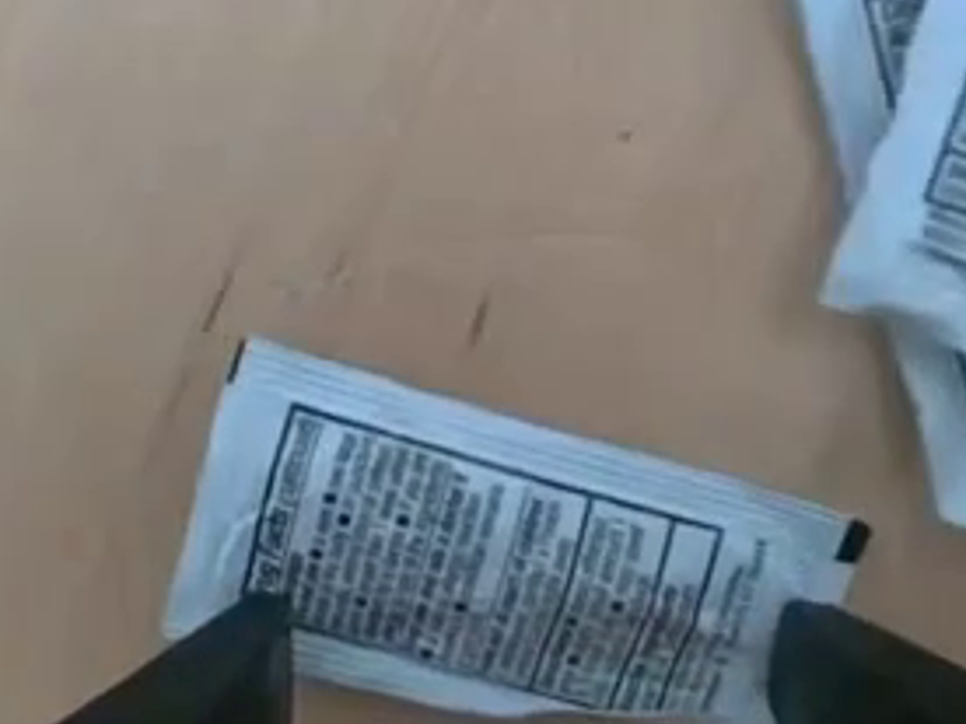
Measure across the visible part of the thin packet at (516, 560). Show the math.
True span: about 2.8 cm
Edges: (473, 710), (555, 431)
Span in pixels = sqrt((555 - 473)^2 + (710 - 431)^2) = 291 px
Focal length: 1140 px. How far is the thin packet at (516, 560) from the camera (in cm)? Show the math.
Depth = focal length * true span / span in pixels = 1140 * 2.8 / 291 = 11.0 cm
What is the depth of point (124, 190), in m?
0.106
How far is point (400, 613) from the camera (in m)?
0.109
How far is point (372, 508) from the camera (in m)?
0.107
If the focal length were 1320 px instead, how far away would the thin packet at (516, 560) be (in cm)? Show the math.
Depth = focal length * true span / span in pixels = 1320 * 2.8 / 291 = 12.7 cm
